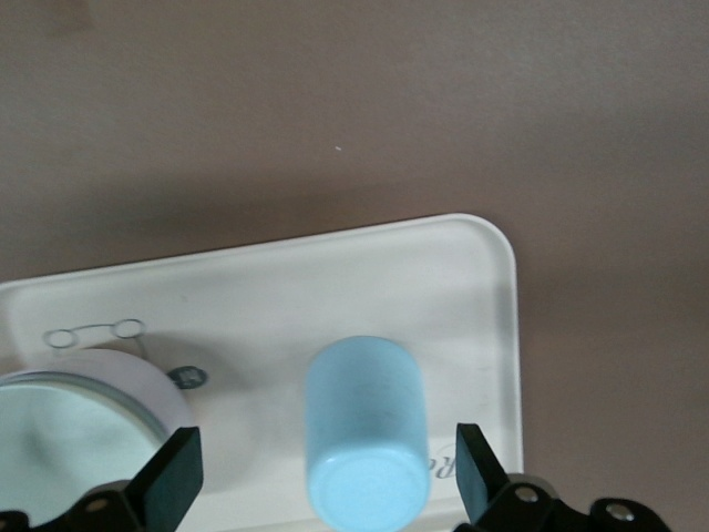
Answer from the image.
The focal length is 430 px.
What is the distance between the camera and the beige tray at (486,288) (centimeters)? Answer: 24.9 cm
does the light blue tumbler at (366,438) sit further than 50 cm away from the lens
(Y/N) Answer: N
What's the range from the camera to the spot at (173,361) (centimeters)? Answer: 25.7 cm
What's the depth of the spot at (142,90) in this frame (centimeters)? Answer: 21.3 cm
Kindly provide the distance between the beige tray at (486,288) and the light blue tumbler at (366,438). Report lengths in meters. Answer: 0.114 m
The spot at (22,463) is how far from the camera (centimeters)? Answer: 24.5 cm
